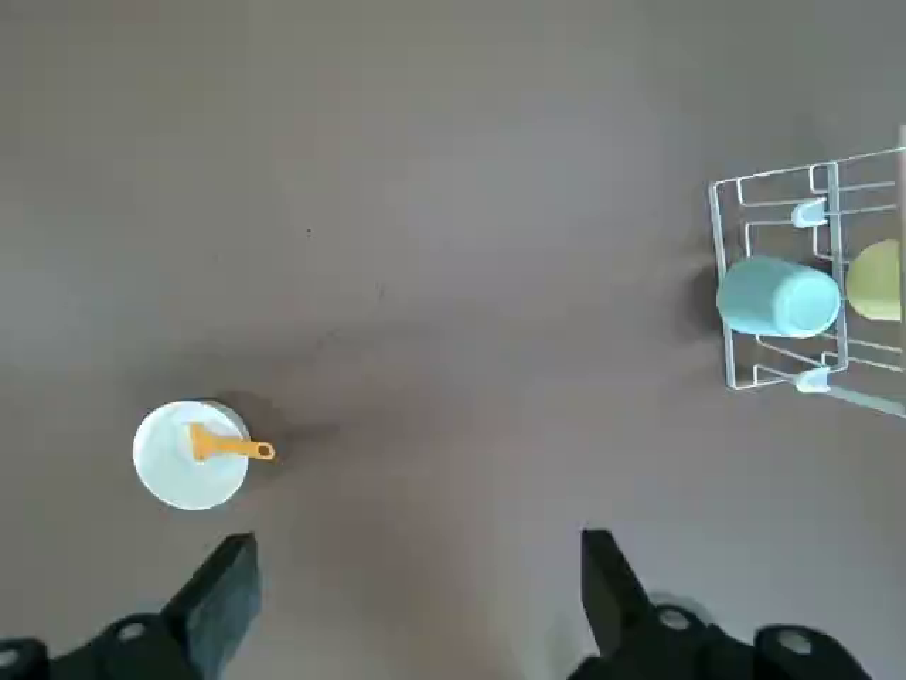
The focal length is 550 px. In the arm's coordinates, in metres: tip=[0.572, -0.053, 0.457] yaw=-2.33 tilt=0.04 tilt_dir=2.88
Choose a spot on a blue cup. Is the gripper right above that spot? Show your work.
Blue cup: at (769, 296)
Where the gripper would land: (441, 331)
Gap right in the image ≈ 0.283 m
Gap up in the image ≈ 0.045 m
Image right, in the arm's axes = (cos(yaw), sin(yaw)) = (cos(-2.33), sin(-2.33)) = (-0.688, -0.725)
Image up, in the arm's axes = (-sin(yaw), cos(yaw)) = (0.725, -0.688)
Move = gap right · image right + gap up · image up = 0.283 · (-0.688, -0.725) + 0.045 · (0.725, -0.688) = (-0.162, -0.236) m
New position = tip + move = (0.572, -0.053) + (-0.162, -0.236) = (0.410, -0.289) m
Length of the move = √((-0.162)² + (-0.236)²) = 0.286 m
Lined up (within 0.02 m)? 0.286 ≥ 0.02, so no
